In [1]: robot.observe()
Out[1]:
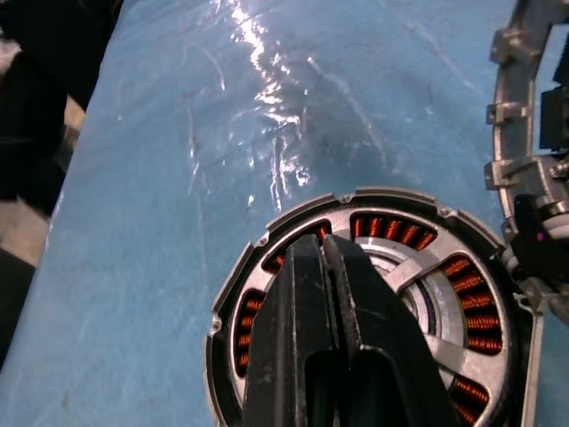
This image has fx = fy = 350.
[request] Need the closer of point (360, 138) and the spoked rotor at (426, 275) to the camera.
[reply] spoked rotor at (426, 275)
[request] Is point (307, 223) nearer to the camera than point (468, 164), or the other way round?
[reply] point (307, 223)
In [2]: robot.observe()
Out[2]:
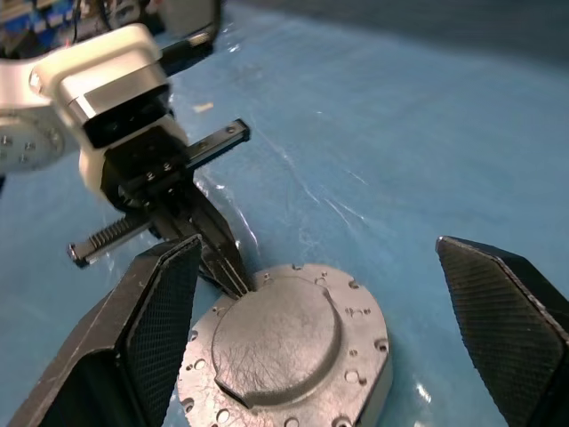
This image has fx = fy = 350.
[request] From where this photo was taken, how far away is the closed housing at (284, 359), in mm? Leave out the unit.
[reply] 143
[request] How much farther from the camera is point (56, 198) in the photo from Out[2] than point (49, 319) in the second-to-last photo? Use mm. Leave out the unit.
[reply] 184
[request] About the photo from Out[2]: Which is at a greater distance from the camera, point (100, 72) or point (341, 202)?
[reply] point (341, 202)
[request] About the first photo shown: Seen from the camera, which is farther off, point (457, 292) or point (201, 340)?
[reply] point (201, 340)
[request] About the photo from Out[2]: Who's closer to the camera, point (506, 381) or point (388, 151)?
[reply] point (506, 381)
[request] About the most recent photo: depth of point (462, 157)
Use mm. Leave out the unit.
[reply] 262
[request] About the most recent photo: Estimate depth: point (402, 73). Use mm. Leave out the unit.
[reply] 385
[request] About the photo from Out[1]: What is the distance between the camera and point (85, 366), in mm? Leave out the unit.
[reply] 172
